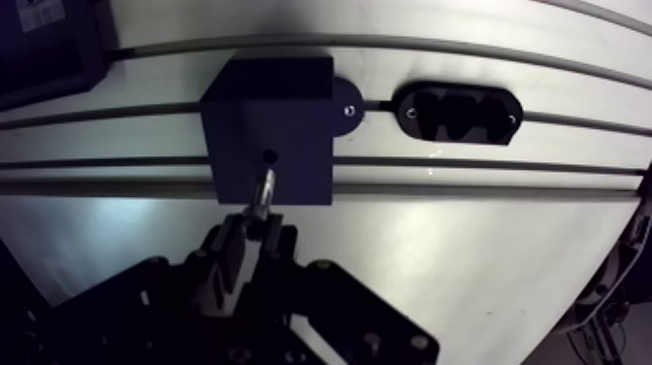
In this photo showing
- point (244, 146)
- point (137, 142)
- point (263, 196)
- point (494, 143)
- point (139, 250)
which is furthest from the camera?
point (139, 250)

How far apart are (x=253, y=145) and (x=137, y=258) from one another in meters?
0.251

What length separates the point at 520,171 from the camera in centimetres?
30.3

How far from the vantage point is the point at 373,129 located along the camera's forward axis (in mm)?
280

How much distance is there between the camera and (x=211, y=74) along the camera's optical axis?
25.2 centimetres

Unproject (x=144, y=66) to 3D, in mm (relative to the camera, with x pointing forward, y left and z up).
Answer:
(246, 134, 95)

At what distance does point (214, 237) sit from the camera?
0.154 m

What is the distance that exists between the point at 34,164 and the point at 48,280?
0.207 meters

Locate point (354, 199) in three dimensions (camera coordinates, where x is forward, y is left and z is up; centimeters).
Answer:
(31.3, -2.7, -0.6)

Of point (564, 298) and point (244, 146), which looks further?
point (564, 298)

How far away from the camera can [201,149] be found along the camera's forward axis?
0.294m

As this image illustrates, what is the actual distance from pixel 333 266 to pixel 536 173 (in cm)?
26.6

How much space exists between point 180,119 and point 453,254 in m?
0.285

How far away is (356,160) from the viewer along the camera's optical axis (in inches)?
12.00

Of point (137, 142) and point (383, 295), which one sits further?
point (383, 295)

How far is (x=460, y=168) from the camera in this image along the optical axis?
303mm

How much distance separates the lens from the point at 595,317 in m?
1.842

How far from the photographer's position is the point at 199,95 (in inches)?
10.33

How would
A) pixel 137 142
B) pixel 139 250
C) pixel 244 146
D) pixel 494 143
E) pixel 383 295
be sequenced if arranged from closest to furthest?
pixel 244 146
pixel 494 143
pixel 137 142
pixel 139 250
pixel 383 295

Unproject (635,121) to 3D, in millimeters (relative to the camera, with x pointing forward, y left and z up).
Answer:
(260, -304, 69)

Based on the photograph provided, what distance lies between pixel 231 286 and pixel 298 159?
94 millimetres

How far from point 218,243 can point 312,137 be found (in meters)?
0.088
